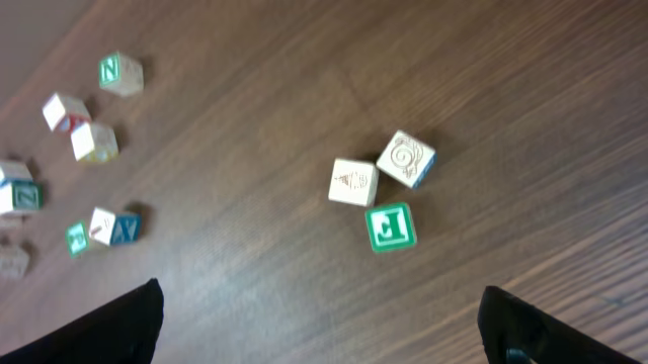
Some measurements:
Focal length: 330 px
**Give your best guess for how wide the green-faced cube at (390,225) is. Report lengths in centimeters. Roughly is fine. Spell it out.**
three centimetres

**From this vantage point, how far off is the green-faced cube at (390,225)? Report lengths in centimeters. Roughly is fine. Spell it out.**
twenty-three centimetres

